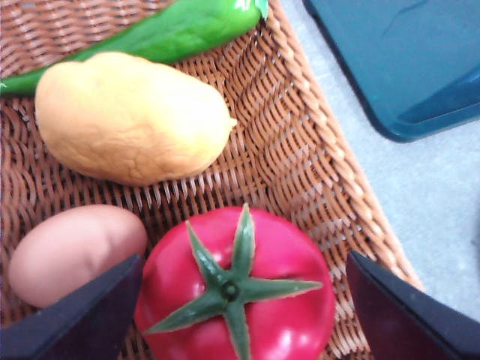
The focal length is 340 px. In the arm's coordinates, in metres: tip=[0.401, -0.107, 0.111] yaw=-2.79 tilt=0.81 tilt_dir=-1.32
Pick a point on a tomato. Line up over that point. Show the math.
Tomato: pixel (290, 326)
Going straight down, the gripper lands at: (247, 264)
Gap right in the image ≈ 0.016 m
Gap up in the image ≈ -0.021 m
Image right, in the arm's axes = (cos(yaw), sin(yaw)) = (cos(-2.79), sin(-2.79)) = (-0.939, -0.344)
Image up, in the arm's axes = (-sin(yaw), cos(yaw)) = (0.344, -0.939)
Move = gap right × image right + gap up × image up = 0.016 × (-0.939, -0.344) + (-0.021) × (0.344, -0.939) = (-0.022, 0.014) m
Target = tip + move = (0.401, -0.107) + (-0.022, 0.014) = (0.379, -0.093) m
Distance to move = √((-0.022)² + 0.014²) = 0.026 m
Lined up before the move (within 0.02 m)? 0.026 ≥ 0.02, so no
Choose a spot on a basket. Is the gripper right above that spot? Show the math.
Basket: pixel (287, 161)
Going straight down, the gripper lands at: (247, 264)
Gap right in the image ≈ 0.029 m
Gap up in the image ≈ 0.069 m
Image right, in the arm's axes = (cos(yaw), sin(yaw)) = (cos(-2.79), sin(-2.79)) = (-0.939, -0.344)
Image up, in the arm's axes = (-sin(yaw), cos(yaw)) = (0.344, -0.939)
Move = gap right × image right + gap up × image up = 0.029 × (-0.939, -0.344) + 0.069 × (0.344, -0.939) = (-0.003, -0.075) m
Target = tip + move = (0.401, -0.107) + (-0.003, -0.075) = (0.398, -0.182) m
Distance to move = √((-0.003)² + (-0.075)²) = 0.075 m
Lined up (within 0.02 m)? 0.075 ≥ 0.02, so no
